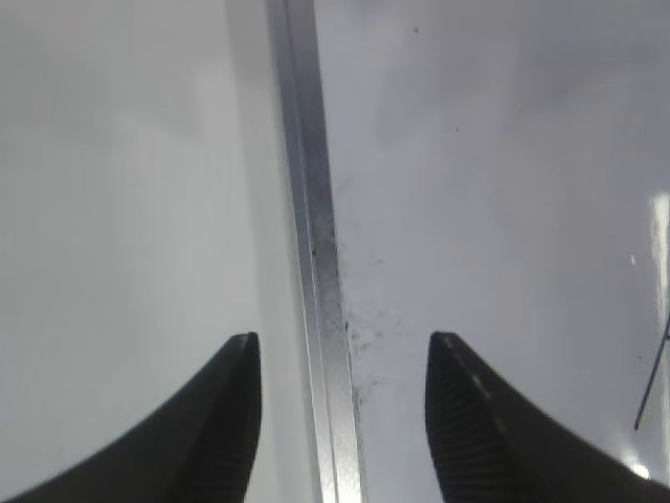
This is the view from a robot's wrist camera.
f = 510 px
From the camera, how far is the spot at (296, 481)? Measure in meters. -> 0.220 m.
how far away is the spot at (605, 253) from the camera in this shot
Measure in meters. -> 0.230 m.
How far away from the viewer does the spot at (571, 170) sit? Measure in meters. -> 0.224 m.
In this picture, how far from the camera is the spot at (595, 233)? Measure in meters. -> 0.228 m.
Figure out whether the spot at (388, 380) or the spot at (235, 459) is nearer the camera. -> The spot at (235, 459).
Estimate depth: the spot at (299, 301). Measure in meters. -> 0.212 m.
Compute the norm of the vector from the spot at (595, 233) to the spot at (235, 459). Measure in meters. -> 0.193 m.
